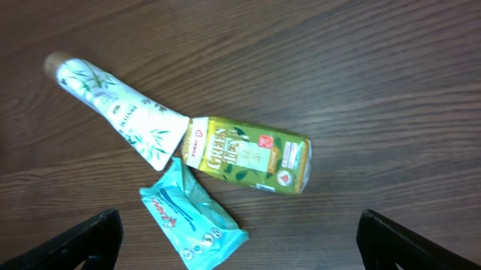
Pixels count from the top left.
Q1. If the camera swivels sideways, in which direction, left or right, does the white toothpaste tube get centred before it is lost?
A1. left

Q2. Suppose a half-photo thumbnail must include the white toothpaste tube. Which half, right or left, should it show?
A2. left

